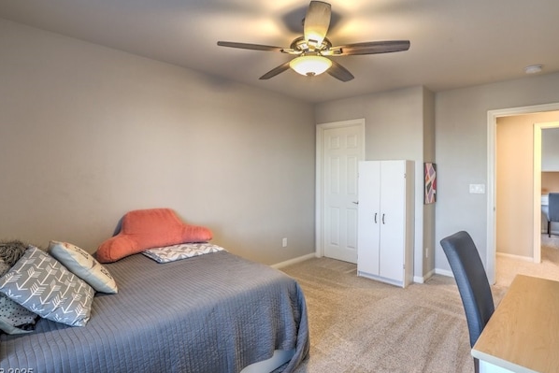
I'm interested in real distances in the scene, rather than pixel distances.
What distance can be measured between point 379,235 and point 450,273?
111 cm

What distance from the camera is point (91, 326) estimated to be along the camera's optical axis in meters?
1.36

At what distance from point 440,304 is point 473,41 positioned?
2.45m

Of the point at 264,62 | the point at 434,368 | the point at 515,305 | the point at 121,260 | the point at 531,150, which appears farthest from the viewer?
the point at 531,150

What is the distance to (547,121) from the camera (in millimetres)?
4294

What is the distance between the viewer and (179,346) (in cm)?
146

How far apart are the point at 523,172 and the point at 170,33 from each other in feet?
16.7

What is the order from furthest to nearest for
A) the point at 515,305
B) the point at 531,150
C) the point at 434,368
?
1. the point at 531,150
2. the point at 434,368
3. the point at 515,305

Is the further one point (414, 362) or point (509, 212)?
point (509, 212)

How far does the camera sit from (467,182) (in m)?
3.71

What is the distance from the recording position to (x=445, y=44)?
249 centimetres

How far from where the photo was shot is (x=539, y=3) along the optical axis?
189 cm

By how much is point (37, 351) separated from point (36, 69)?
2.10 meters

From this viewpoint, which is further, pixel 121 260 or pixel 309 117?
pixel 309 117

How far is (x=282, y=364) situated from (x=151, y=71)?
2778 mm

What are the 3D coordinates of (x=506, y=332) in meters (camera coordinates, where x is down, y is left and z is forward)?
(0.53, -0.82, 1.08)

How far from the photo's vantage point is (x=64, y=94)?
2404mm

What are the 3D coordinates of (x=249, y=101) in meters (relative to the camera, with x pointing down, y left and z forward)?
(-1.06, 0.38, 3.72)

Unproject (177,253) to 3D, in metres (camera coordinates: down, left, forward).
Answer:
(0.56, 0.85, 2.48)

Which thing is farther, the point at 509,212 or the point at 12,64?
the point at 509,212

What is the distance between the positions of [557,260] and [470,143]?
2.54m

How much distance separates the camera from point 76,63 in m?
2.46

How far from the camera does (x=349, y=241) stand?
4.45m
